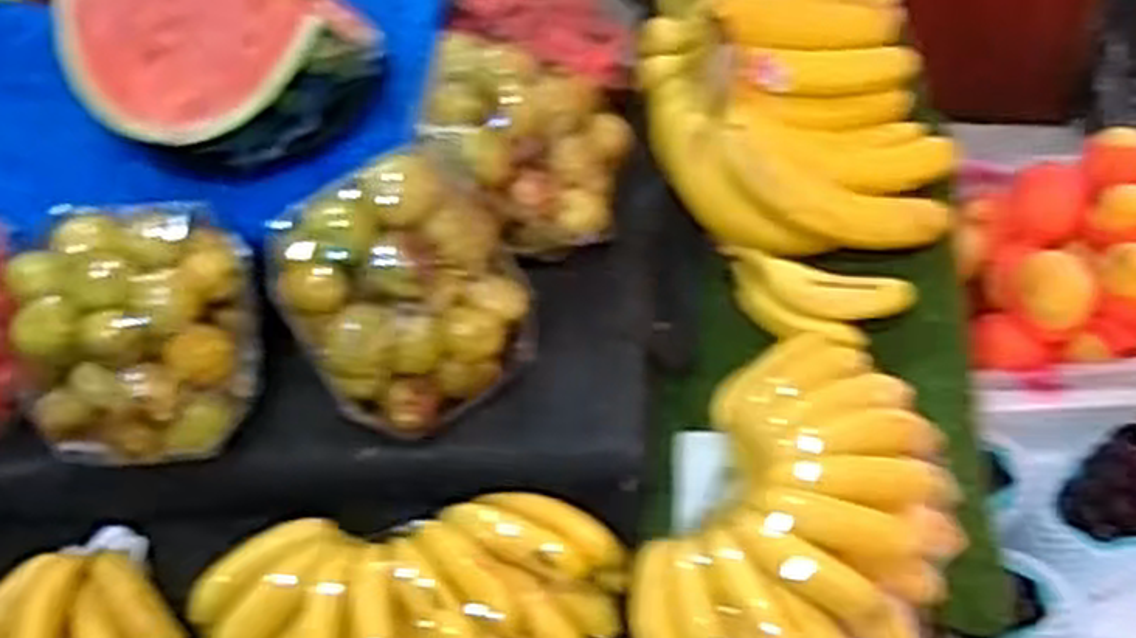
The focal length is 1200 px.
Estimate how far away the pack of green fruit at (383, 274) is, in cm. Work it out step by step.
Endpoints: (330, 185), (470, 410)
Actual span ≈ 16.4 cm
Span in pixels = √((470 − 330)² + (410 − 185)²) = 265 px
Depth = focal length × actual span / span in pixels = 1200 × 16.4 / 265 = 74.3 cm
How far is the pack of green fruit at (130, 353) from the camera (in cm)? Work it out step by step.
Endpoints: (9, 336), (260, 336)
Actual span ≈ 15.5 cm
Span in pixels = 260 − 9 = 251 px
Depth = focal length × actual span / span in pixels = 1200 × 15.5 / 251 = 74.1 cm
